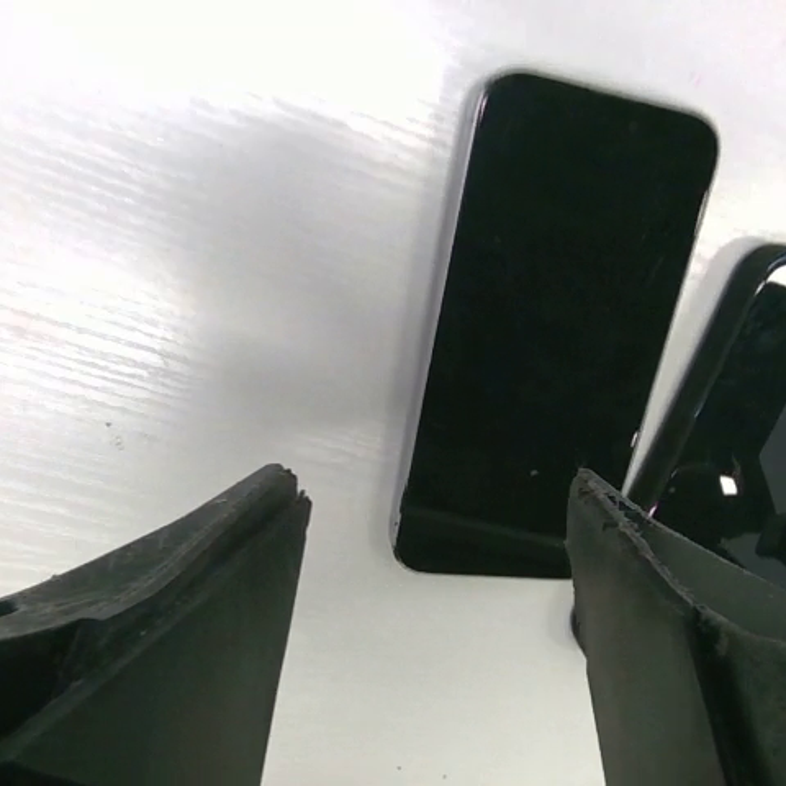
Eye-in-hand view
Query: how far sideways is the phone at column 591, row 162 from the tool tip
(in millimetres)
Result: 41 mm right
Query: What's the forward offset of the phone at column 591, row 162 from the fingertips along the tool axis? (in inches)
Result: 3.7 in
